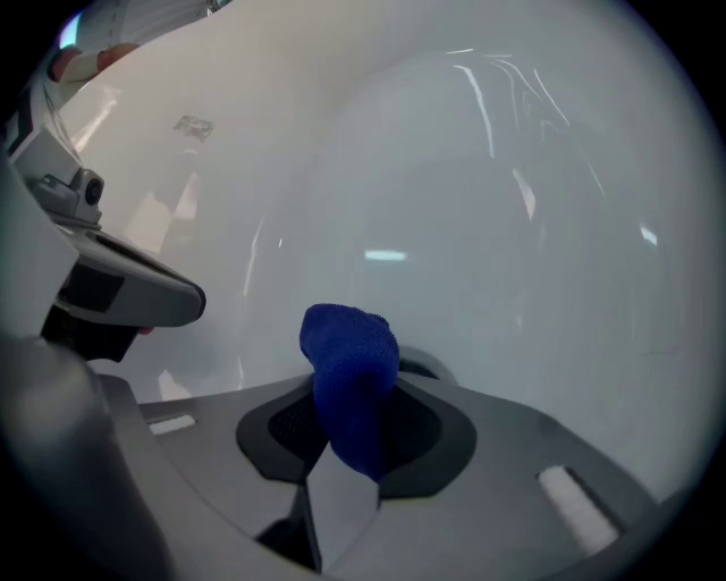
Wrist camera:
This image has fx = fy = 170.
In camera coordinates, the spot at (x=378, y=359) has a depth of 2.8 inches.
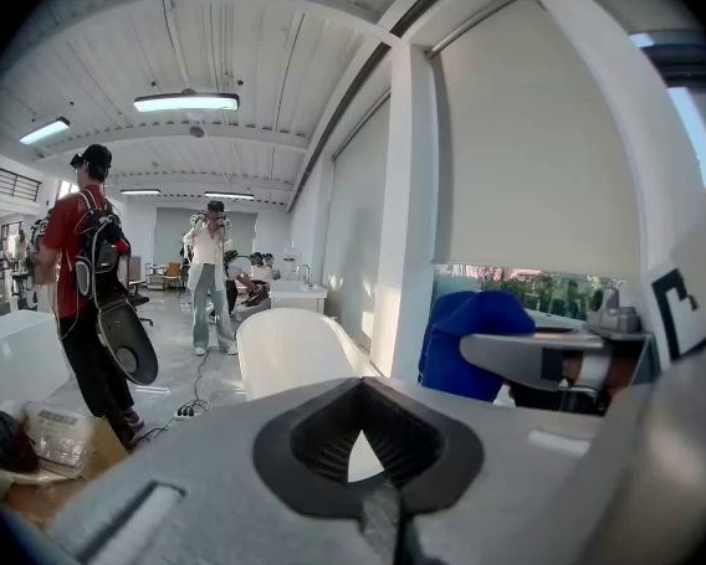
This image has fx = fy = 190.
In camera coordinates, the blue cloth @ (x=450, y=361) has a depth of 5.2 inches.
